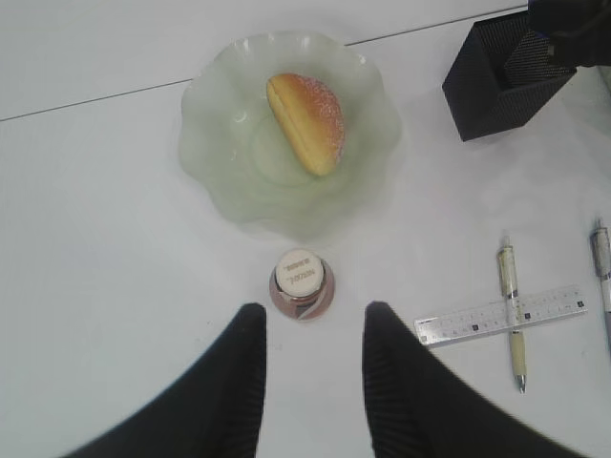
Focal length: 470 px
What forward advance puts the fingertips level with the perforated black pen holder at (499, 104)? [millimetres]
337 millimetres
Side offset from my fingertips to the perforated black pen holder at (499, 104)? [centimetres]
right: 17.1 centimetres
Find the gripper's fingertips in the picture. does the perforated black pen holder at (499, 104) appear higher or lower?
higher
